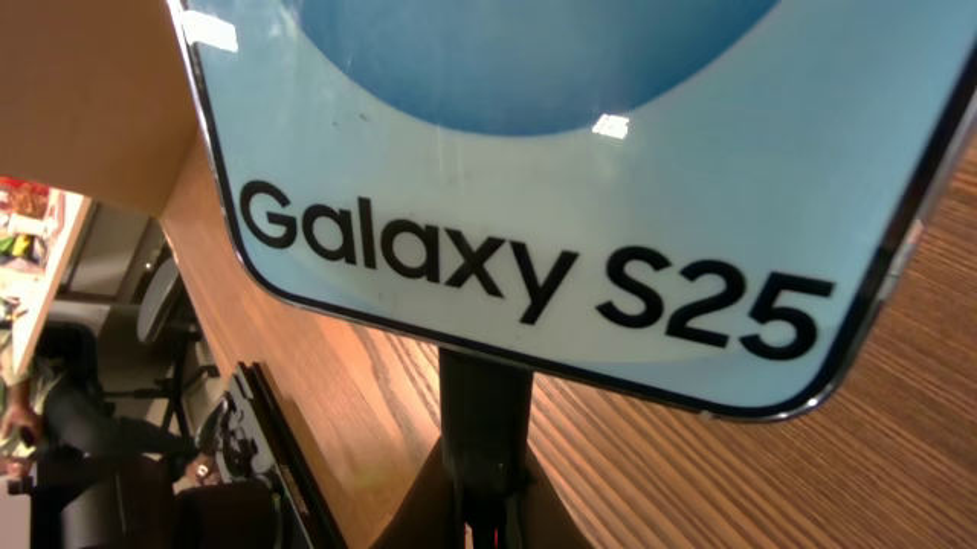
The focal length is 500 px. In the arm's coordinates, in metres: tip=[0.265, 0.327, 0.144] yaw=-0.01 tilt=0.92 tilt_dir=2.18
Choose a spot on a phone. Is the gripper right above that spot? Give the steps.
Phone: pixel (599, 191)
Spot straight below the gripper: (698, 432)
Gap right in the image ≈ 0.045 m, after correcting for the viewing angle (in raw pixels, the point is left of the landing spot)
Gap up in the image ≈ 0.026 m
Image right, in the arm's axes = (cos(yaw), sin(yaw)) = (cos(-0.01), sin(-0.01)) = (1.000, -0.010)
Image up, in the arm's axes = (-sin(yaw), cos(yaw)) = (0.010, 1.000)
Move = gap right × image right + gap up × image up = 0.045 × (1.000, -0.010) + 0.026 × (0.010, 1.000) = (0.045, 0.026) m
New position = tip + move = (0.265, 0.327) + (0.045, 0.026) = (0.310, 0.353) m
Distance to move = √(0.045² + 0.026²) = 0.052 m
Lined up (within 0.02 m)? 0.052 ≥ 0.02, so no
